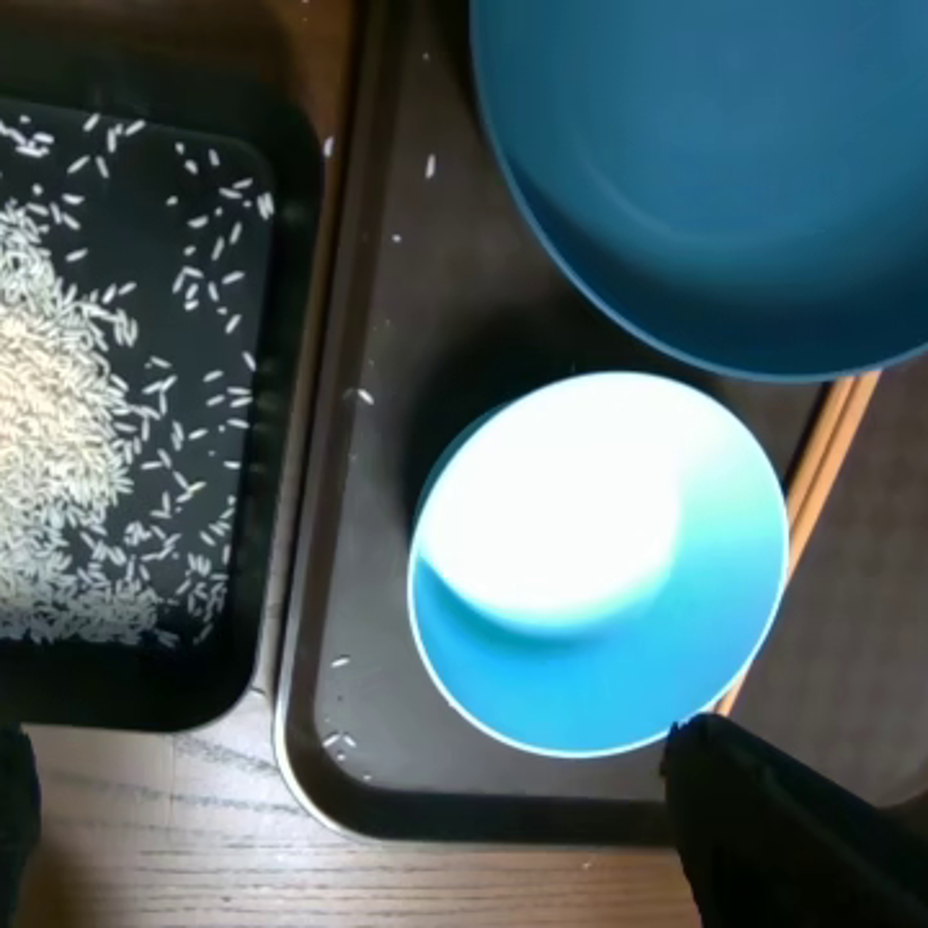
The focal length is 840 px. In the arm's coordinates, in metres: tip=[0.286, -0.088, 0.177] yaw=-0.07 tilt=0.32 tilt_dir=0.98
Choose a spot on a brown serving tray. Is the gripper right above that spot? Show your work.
Brown serving tray: at (893, 694)
Spot straight below the gripper: (250, 468)
Offset right in the image ≈ 0.253 m
Offset up in the image ≈ -0.097 m
Image right, in the arm's axes = (cos(yaw), sin(yaw)) = (cos(-0.07), sin(-0.07)) = (0.998, -0.070)
Image up, in the arm's axes = (-sin(yaw), cos(yaw)) = (0.070, 0.998)
Move = offset right · image right + offset up · image up = 0.253 · (0.998, -0.070) + (-0.097) · (0.070, 0.998) = (0.246, -0.115) m
Goal = tip + move = (0.286, -0.088) + (0.246, -0.115) = (0.532, -0.203) m
Length of the move = √(0.246² + (-0.115)²) = 0.272 m
Lined up (within 0.02 m)? 0.272 ≥ 0.02, so no
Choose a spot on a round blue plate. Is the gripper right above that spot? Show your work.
Round blue plate: at (800, 168)
Spot straight below the gripper: (250, 468)
Offset right in the image ≈ 0.183 m
Offset up in the image ≈ 0.100 m
Image right, in the arm's axes = (cos(yaw), sin(yaw)) = (cos(-0.07), sin(-0.07)) = (0.998, -0.070)
Image up, in the arm's axes = (-sin(yaw), cos(yaw)) = (0.070, 0.998)
Move = offset right · image right + offset up · image up = 0.183 · (0.998, -0.070) + 0.100 · (0.070, 0.998) = (0.190, 0.087) m
Goal = tip + move = (0.286, -0.088) + (0.190, 0.087) = (0.476, -0.001) m
Length of the move = √(0.190² + 0.087²) = 0.209 m
Lined up (within 0.02 m)? 0.209 ≥ 0.02, so no
